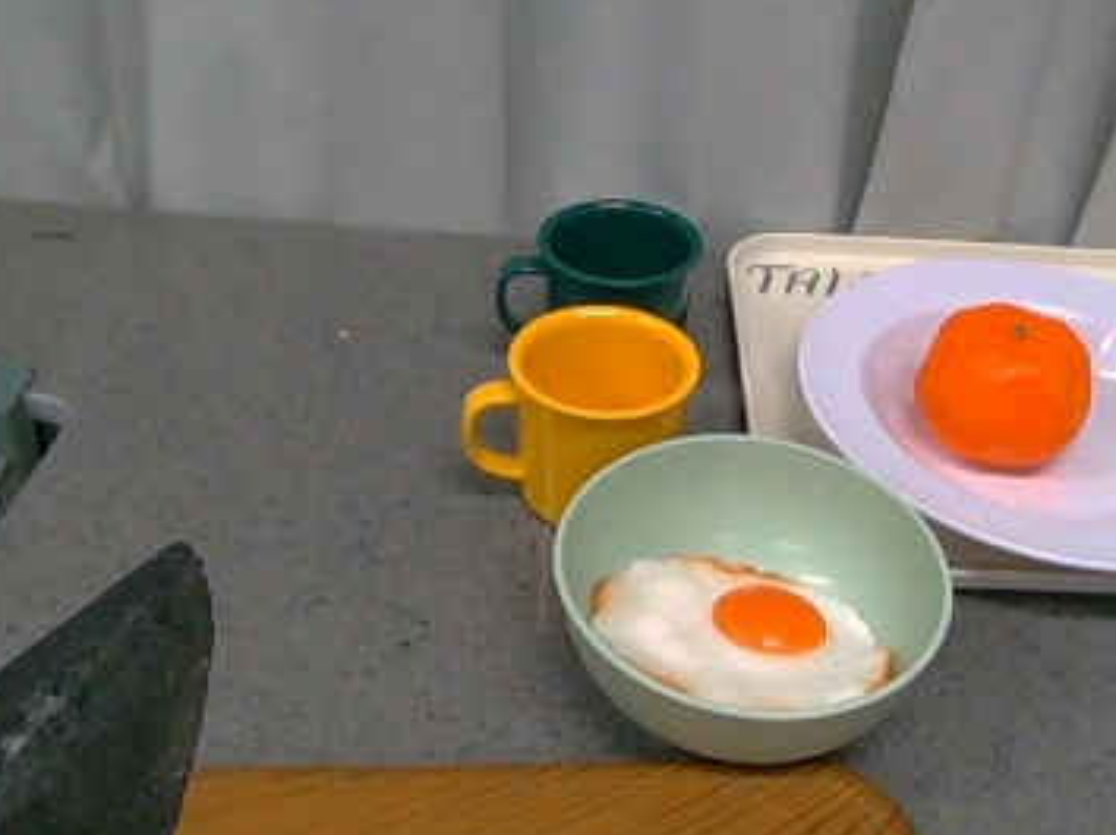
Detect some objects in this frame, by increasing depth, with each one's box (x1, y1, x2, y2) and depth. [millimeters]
- fried egg: [593, 555, 895, 709]; 442 mm
- light green bowl: [552, 435, 952, 763]; 474 mm
- orange fruit: [914, 302, 1094, 469]; 527 mm
- yellow mug: [460, 306, 700, 523]; 534 mm
- dark green mug: [495, 199, 703, 331]; 612 mm

